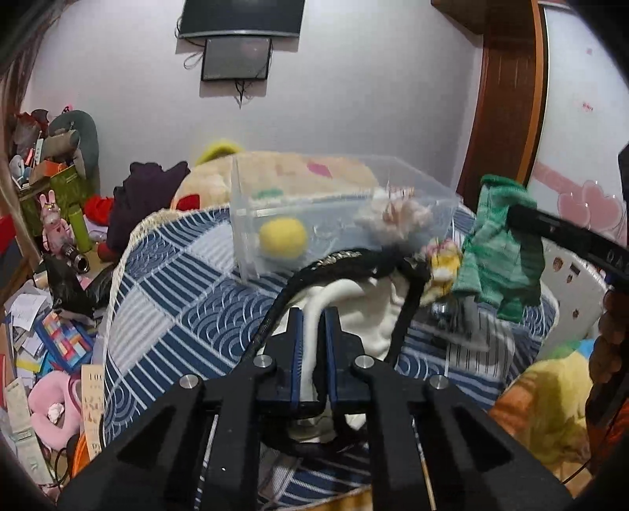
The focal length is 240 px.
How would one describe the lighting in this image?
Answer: Fairly even indoor lighting.
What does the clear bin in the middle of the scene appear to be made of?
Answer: It appears to be made of transparent plastic.
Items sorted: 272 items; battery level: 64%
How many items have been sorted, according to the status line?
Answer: A total of 272 items have been sorted.
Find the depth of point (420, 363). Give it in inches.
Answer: 6.4 in
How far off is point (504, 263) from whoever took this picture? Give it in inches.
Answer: 5.2 in
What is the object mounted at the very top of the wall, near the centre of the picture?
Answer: It is a dark flat screen, apparently a television or monitor.
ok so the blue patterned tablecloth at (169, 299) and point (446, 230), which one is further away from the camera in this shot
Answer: Point (446, 230)
